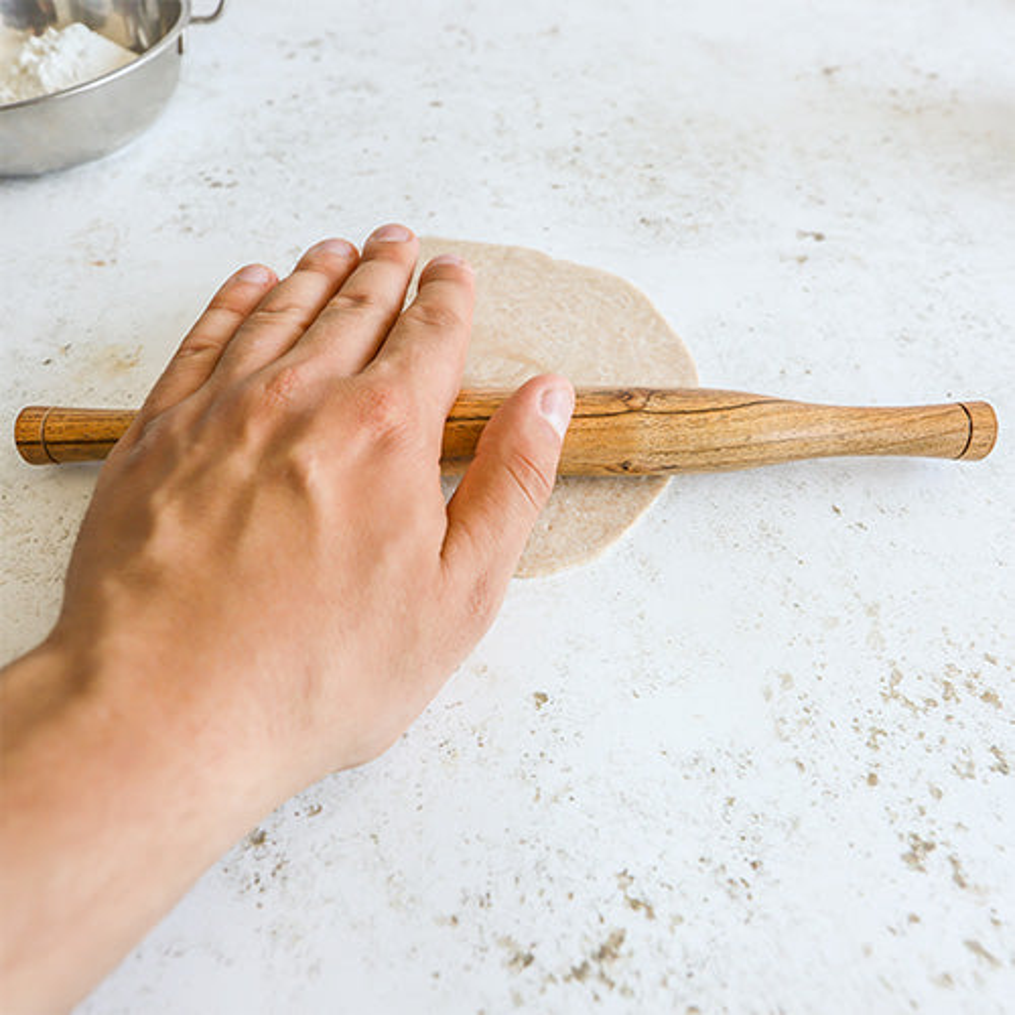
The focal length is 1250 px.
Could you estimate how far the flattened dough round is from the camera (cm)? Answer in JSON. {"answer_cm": 46.2}
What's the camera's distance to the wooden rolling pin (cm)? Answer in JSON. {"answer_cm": 39.8}
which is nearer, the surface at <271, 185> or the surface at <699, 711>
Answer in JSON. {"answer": "surface at <699, 711>"}
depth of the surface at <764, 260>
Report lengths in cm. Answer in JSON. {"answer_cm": 51.9}
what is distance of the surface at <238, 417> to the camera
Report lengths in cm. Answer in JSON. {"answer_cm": 36.5}
